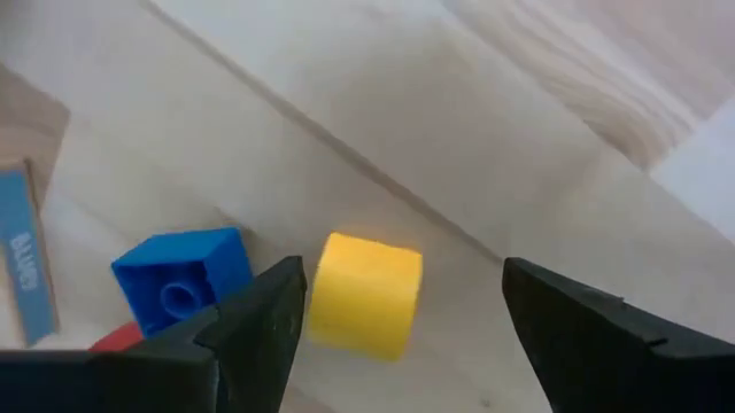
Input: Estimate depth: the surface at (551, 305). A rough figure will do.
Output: 8 cm or so.
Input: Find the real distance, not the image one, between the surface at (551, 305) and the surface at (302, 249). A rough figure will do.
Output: 8 cm or so.
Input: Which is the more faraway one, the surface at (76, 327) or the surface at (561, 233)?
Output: Looks like the surface at (76, 327).
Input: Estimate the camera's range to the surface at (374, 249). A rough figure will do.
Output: I'd estimate 12 cm.
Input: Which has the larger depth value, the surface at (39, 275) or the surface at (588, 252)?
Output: The surface at (39, 275) lies farther out.
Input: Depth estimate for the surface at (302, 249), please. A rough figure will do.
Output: The depth is 12 cm.
